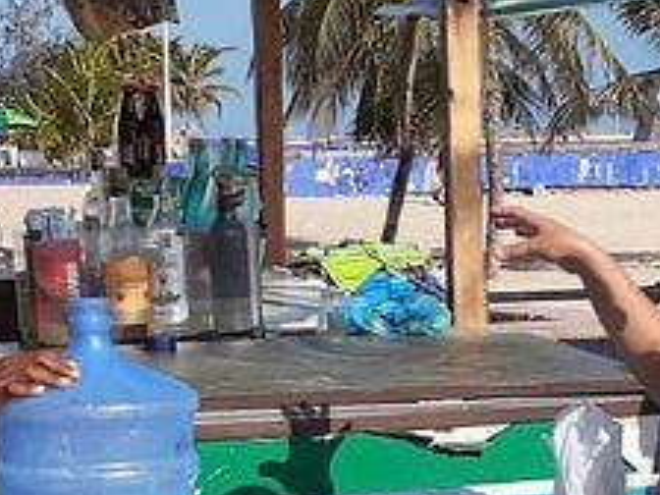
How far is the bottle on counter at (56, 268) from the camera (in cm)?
434.4
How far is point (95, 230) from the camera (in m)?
4.648
